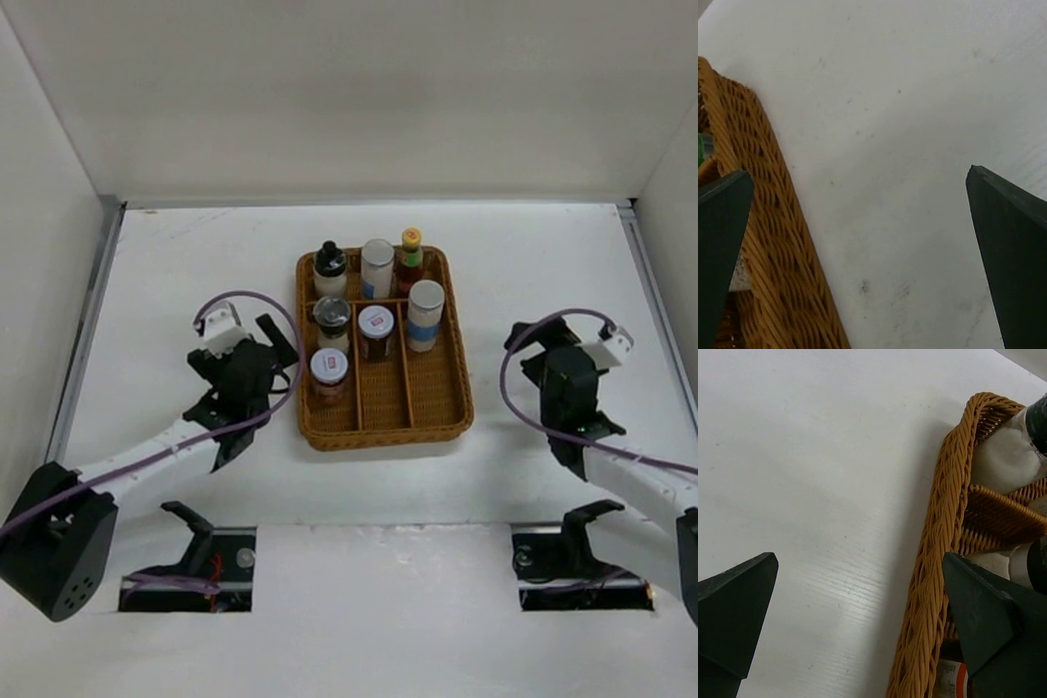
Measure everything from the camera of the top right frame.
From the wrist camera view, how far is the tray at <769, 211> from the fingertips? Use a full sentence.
The Euclidean distance from the gripper fingertips to the tray at <769, 211> is 14.9 cm.
